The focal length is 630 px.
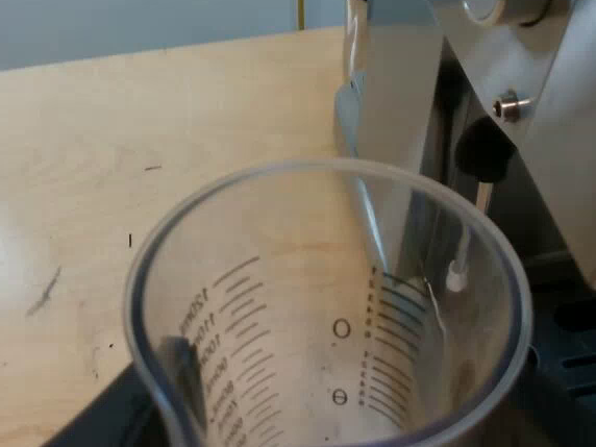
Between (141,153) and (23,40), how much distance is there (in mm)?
721

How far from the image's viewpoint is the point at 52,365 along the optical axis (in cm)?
41.2

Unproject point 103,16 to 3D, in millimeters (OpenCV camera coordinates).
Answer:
(-330, -352, 1095)

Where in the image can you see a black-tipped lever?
[485,148]

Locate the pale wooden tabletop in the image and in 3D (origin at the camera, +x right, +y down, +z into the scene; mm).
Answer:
(83,164), at (-173, -48, 516)

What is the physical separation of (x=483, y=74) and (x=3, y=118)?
0.46 meters

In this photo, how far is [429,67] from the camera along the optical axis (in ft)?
0.92

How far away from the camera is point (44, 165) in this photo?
51.7cm

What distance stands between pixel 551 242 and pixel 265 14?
891 mm

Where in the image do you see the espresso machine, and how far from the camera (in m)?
(406, 91), 0.317 m

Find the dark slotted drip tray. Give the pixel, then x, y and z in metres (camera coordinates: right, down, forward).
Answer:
[589,361], at (0.158, 0.075, 0.343)

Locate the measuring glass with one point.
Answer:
(270,289)

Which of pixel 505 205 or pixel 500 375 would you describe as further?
pixel 505 205

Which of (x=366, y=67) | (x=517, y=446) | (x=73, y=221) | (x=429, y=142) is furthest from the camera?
(x=73, y=221)

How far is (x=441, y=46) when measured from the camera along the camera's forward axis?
0.26 m

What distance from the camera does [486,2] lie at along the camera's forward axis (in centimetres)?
18.8

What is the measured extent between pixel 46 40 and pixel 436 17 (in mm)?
1004

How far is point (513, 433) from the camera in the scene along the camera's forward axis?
85 mm

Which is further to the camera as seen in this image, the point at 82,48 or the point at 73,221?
the point at 82,48

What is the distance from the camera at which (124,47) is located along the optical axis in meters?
1.15

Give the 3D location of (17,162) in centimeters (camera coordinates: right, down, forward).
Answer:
(-22.8, -5.0, 52.0)

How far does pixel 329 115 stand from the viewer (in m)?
0.54
